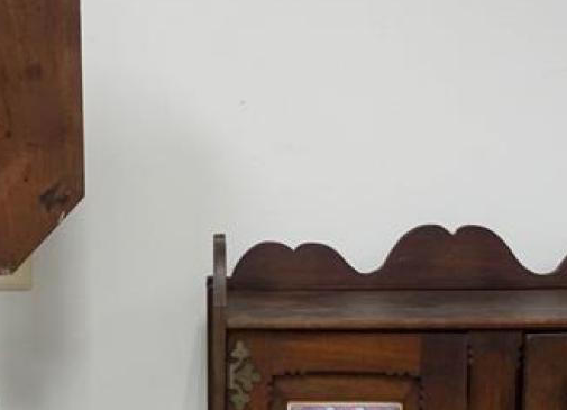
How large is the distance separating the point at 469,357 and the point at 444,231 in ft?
1.19

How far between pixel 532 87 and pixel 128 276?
3.11ft

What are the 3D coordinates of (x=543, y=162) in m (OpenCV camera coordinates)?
(0.55, -0.09, 1.98)

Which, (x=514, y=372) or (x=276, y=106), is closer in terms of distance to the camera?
(x=514, y=372)

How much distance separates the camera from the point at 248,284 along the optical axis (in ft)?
6.18

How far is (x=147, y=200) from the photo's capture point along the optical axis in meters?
1.99

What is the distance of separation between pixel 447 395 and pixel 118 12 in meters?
1.03

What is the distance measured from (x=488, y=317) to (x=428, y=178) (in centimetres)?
46

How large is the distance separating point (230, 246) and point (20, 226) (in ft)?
1.78

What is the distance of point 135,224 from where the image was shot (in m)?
2.00

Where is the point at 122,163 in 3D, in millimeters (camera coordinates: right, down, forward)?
(-342, -88, 1991)

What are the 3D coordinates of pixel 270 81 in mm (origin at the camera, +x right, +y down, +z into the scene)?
(-28, -259, 1973)

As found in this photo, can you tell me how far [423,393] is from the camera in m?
1.60

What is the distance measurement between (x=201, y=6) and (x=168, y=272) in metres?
0.57

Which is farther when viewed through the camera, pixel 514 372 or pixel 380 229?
pixel 380 229

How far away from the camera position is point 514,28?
1.96 meters

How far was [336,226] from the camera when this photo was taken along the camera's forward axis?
6.49 feet

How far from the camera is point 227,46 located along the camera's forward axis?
6.46ft

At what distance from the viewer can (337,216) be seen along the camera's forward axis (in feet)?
6.49

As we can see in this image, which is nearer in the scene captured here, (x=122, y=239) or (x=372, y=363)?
(x=372, y=363)

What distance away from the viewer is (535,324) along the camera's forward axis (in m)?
1.58
